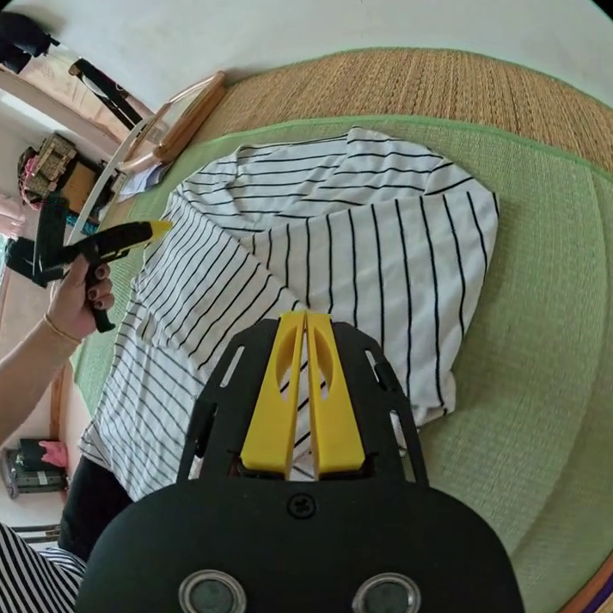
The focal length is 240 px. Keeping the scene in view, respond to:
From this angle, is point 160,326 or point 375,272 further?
point 160,326

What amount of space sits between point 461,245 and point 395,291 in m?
0.088

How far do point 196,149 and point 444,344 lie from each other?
0.734 m

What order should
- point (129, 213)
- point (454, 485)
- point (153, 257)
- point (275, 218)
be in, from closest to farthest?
point (454, 485) < point (275, 218) < point (153, 257) < point (129, 213)

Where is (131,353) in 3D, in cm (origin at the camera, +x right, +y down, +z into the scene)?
(-36.2, 9.3, 41.5)

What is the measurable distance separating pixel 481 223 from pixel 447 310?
109 millimetres

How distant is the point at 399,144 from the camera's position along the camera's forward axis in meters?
0.286

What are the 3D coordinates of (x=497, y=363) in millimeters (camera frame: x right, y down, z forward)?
(189, 53, 191)

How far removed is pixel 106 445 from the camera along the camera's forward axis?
0.375 m

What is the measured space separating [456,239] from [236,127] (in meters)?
0.565

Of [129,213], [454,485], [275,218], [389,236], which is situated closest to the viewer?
[454,485]

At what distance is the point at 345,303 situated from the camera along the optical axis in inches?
10.20

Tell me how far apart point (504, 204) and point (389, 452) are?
31.5 centimetres

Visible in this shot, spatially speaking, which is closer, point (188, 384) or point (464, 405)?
point (464, 405)

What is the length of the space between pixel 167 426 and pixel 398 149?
21.11 inches

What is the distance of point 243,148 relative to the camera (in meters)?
0.429

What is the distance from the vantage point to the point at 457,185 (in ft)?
0.781

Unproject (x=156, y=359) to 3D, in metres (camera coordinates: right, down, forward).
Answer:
(-0.263, 0.091, 0.371)

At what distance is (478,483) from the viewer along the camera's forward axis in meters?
0.159

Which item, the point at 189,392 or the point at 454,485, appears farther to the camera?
the point at 189,392

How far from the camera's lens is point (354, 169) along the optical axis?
30.2 cm

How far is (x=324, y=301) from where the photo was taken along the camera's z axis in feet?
0.888

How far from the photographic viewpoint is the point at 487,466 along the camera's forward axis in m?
0.162
